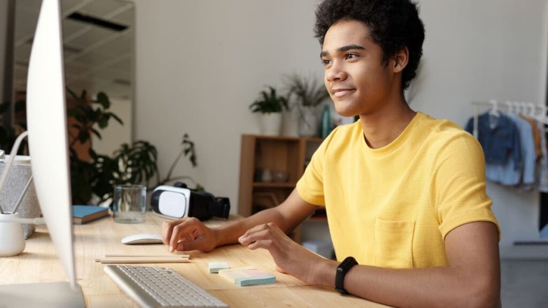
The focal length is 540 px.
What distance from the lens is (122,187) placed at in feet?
5.92

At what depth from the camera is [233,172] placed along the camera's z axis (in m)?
4.21

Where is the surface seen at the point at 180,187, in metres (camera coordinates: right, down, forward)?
(-0.34, 0.12, 1.95)

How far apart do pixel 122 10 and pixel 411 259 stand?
3137 mm

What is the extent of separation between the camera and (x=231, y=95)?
4.18m

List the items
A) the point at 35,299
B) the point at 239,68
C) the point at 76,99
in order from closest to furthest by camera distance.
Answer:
the point at 35,299
the point at 76,99
the point at 239,68

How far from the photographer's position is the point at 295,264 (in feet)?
3.58

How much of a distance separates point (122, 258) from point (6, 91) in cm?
266

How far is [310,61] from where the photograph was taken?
175 inches

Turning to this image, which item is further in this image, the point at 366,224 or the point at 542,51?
the point at 542,51

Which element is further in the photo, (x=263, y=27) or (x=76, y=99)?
(x=263, y=27)

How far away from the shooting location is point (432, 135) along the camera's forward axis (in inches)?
49.0

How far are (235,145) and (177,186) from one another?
87.7 inches

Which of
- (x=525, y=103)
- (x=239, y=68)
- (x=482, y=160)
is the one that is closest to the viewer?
(x=482, y=160)

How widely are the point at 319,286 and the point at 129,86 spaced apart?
119 inches

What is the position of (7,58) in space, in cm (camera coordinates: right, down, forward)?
(-170, -61, 342)

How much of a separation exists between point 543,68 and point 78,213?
5.00m

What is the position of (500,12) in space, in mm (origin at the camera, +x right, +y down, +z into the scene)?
(2183, -1367, 5172)

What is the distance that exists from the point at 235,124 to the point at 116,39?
108cm

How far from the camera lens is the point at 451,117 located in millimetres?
4969

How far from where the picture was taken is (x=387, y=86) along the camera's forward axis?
1363 millimetres

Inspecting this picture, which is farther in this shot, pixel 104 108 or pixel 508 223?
pixel 508 223

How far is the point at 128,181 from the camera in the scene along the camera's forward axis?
3.56 m
